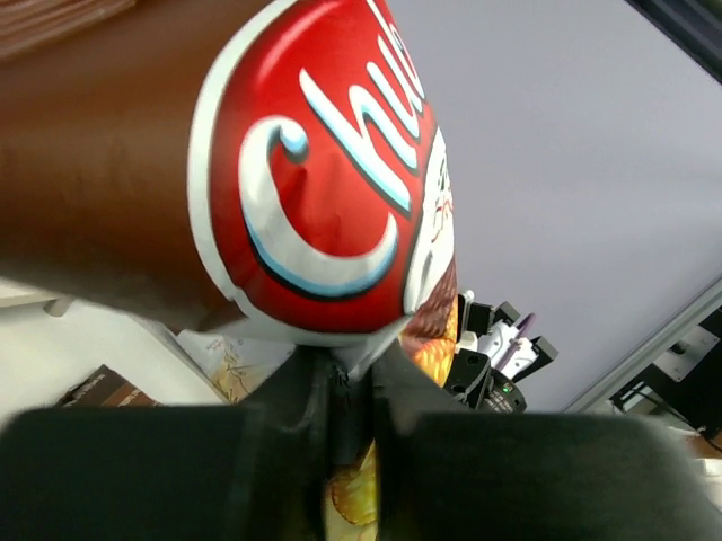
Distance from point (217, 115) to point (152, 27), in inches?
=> 1 inch
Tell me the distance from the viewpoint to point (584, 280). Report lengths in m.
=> 0.87 metres
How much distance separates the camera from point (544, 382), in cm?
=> 93 centimetres
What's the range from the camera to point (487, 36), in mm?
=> 812 millimetres
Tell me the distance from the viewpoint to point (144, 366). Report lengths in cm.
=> 63 centimetres
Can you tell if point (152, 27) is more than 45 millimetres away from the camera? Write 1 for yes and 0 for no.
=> 1
